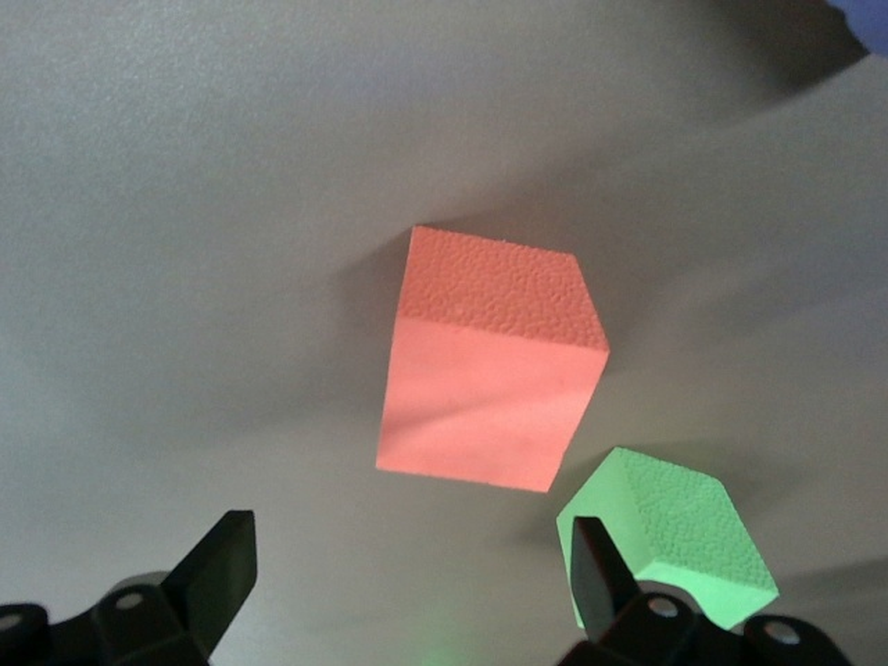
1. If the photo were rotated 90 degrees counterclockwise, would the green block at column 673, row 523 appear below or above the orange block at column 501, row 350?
above
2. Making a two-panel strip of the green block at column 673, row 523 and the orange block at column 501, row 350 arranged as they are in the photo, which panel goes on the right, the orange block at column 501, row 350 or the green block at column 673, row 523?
the green block
